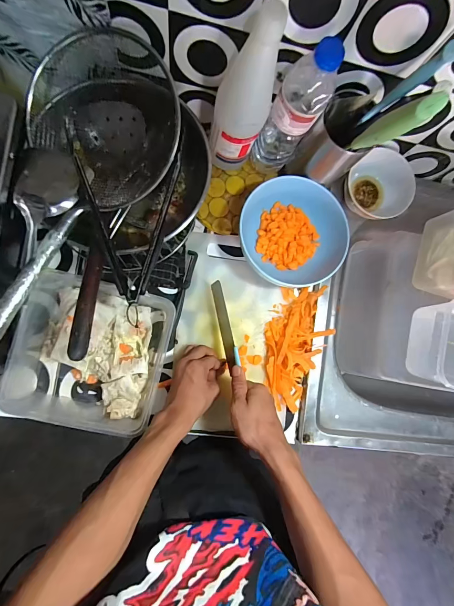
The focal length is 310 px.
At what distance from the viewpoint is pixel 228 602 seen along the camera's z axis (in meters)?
0.28

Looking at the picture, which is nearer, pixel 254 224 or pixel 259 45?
pixel 259 45

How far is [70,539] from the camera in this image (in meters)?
0.29

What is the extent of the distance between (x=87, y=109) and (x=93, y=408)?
1.443ft

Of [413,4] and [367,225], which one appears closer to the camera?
[413,4]

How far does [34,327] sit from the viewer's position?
1.477 ft

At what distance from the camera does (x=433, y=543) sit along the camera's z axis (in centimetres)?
141.8

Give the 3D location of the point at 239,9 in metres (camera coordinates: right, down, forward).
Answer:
(0.014, -0.318, 0.334)

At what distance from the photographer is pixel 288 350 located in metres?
0.51

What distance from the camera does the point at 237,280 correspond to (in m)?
0.53

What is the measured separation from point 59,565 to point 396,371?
527mm

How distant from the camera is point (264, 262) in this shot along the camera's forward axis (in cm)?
51.8

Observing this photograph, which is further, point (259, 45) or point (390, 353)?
point (390, 353)

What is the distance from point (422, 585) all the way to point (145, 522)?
1.79m

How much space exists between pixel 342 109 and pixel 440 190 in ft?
1.07

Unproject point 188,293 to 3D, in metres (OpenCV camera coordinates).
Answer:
(-0.064, -0.015, 0.511)

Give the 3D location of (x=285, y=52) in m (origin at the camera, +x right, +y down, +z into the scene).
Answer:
(0.070, -0.303, 0.373)

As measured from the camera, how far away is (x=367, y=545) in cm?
131.9

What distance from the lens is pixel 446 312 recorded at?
0.47m

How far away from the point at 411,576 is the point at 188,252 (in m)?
1.82

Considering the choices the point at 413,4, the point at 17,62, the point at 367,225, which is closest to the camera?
the point at 413,4

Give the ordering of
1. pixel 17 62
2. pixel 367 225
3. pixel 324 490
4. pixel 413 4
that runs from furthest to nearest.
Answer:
pixel 324 490 > pixel 367 225 > pixel 17 62 > pixel 413 4

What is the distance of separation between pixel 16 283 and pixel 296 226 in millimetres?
409
